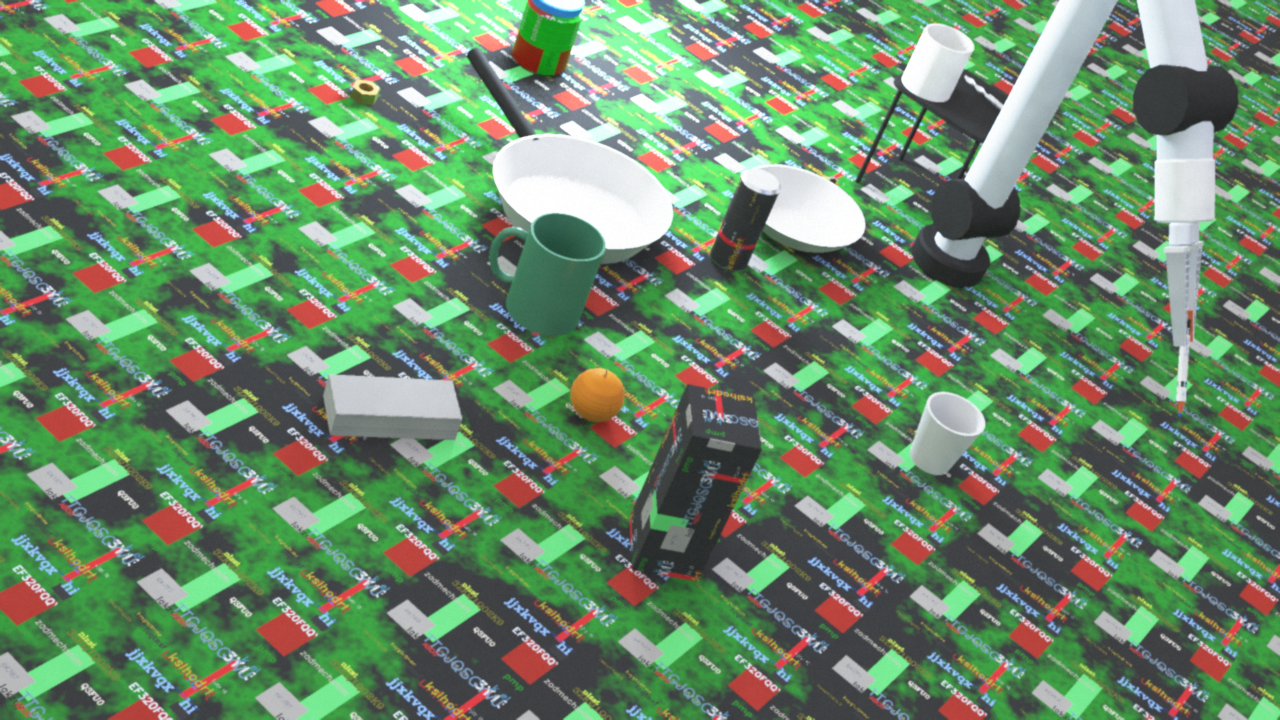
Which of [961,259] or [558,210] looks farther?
[961,259]

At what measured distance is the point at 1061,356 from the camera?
2.28m

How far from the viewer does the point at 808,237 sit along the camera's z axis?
2302 mm

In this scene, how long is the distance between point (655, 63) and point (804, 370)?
69.1 centimetres

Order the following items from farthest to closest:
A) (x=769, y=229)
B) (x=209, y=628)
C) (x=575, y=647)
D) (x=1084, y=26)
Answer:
(x=769, y=229) → (x=1084, y=26) → (x=575, y=647) → (x=209, y=628)

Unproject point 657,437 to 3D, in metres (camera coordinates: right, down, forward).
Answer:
(0.020, 0.088, 1.893)

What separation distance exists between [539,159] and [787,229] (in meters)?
0.36

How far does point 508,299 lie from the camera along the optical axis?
1982mm

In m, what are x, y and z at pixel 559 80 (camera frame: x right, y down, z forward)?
(-0.117, -0.406, 2.425)

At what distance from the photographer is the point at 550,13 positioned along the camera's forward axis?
7.719 ft

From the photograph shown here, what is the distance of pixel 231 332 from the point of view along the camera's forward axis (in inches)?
71.18

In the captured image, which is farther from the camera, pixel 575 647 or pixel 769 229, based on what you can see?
pixel 769 229

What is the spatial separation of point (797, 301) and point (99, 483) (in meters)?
0.95

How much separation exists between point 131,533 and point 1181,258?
3.987 ft

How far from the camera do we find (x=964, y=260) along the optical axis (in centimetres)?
232.2

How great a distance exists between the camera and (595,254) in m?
1.97

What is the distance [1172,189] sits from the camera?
1977mm
